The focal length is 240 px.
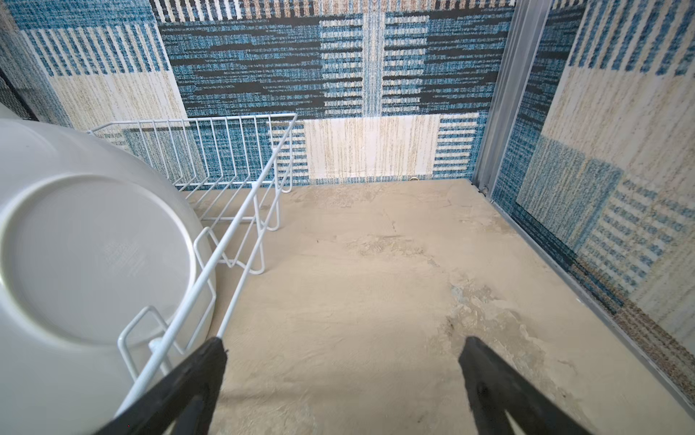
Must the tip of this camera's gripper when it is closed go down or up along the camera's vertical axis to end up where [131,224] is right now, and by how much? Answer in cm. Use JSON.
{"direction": "up", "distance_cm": 4.4}

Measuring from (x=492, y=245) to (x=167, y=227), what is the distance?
14.11 inches

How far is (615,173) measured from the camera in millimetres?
270

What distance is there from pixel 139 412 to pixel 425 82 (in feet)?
1.60

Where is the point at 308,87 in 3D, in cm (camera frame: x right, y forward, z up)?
(-6.1, 42.9, 20.8)

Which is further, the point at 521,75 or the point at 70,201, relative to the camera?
the point at 521,75

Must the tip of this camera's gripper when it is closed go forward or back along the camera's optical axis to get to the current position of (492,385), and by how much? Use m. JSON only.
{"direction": "back", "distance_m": 0.019}

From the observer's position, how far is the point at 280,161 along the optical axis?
1.613 feet

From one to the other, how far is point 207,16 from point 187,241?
0.35 m

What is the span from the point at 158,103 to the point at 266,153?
7.79 inches

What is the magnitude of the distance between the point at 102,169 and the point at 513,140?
54.2cm

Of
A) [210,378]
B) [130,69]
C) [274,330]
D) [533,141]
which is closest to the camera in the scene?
[210,378]

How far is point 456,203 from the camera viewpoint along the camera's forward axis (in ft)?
1.32

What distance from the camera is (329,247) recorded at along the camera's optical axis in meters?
0.32

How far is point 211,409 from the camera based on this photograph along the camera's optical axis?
0.09m

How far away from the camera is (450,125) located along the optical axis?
1.510 feet

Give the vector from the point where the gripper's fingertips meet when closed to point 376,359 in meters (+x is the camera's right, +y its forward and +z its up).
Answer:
(0.029, 0.114, -0.064)

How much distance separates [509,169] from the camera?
1.448 ft

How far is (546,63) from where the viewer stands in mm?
355

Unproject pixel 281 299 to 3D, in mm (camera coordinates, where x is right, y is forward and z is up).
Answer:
(-66, 259, -84)

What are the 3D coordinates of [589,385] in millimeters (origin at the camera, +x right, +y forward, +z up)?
(189, 188, -123)

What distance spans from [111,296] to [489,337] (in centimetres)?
29.0

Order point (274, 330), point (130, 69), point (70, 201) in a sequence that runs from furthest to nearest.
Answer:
point (130, 69) → point (274, 330) → point (70, 201)

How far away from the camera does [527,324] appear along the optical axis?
23.0cm

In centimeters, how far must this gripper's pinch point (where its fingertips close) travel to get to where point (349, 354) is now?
13.3

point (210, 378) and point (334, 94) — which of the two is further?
point (334, 94)

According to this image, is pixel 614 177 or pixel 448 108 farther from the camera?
pixel 448 108
